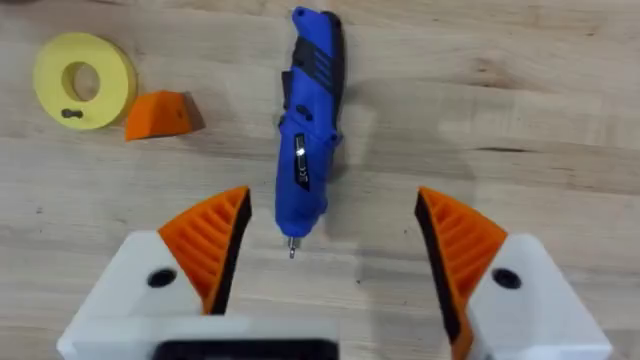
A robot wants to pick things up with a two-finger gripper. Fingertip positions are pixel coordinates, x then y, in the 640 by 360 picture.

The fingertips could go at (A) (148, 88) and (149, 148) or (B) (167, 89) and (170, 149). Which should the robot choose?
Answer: A

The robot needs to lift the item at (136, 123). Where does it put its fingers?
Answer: [[112, 129], [190, 108]]

